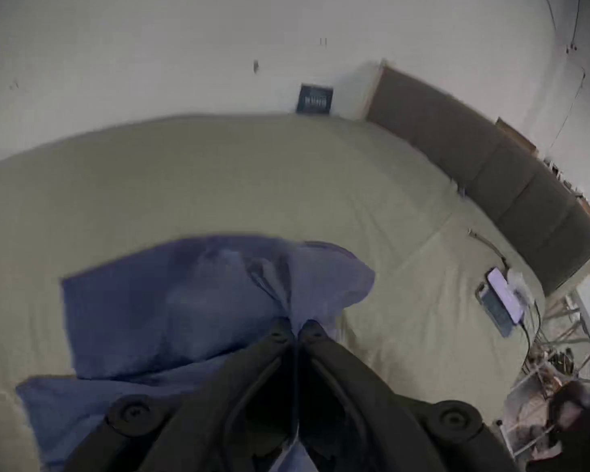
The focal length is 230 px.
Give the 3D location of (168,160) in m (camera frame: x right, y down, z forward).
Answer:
(-0.295, -0.173, 0.464)

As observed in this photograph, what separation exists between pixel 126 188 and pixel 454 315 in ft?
2.253

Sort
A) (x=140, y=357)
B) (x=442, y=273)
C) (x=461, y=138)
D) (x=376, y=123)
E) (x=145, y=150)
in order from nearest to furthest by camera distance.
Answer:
(x=140, y=357) < (x=442, y=273) < (x=145, y=150) < (x=461, y=138) < (x=376, y=123)

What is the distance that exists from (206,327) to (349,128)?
34.72 inches

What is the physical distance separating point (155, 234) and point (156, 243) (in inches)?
0.74

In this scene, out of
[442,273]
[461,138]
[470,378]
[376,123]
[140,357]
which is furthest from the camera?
[376,123]

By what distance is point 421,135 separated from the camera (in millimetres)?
752

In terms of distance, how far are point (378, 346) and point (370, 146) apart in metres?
0.674

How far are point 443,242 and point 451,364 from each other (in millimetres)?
294

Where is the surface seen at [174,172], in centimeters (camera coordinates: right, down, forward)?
(-25.9, -13.3, 43.6)

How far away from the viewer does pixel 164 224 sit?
0.341m

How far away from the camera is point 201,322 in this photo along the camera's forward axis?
23.1 centimetres

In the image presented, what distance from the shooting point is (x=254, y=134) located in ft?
2.107

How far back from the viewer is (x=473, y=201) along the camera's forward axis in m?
0.623

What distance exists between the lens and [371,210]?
486 mm

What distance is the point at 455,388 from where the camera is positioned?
25.7cm

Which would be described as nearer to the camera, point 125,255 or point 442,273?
point 125,255

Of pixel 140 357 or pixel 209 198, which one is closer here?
pixel 140 357

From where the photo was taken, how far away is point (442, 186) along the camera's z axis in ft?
2.112

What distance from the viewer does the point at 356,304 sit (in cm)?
32.6

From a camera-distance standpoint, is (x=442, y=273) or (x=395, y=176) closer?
(x=442, y=273)

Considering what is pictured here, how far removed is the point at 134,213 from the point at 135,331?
0.739ft

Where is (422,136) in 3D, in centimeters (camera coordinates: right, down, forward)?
(50.0, -38.5, 75.0)
